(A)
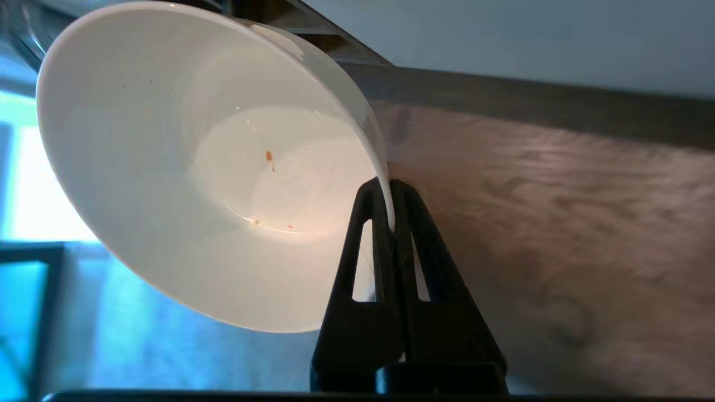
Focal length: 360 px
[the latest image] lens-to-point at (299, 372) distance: 904 mm.
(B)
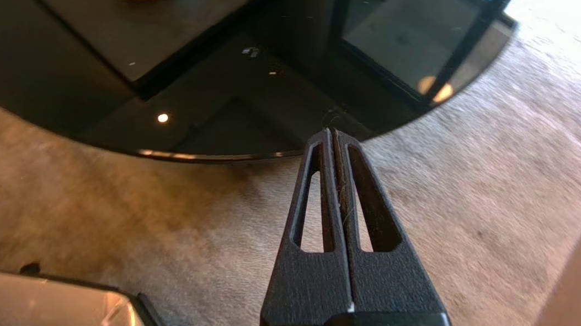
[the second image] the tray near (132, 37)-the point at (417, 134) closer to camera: The tray near (132, 37).
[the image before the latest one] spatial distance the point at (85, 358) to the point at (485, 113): 2016 mm.
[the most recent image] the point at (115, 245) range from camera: 764 mm.
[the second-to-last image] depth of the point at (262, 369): 980 mm.
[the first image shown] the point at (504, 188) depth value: 649 mm.
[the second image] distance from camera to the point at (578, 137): 925 mm.
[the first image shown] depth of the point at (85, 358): 1665 mm.
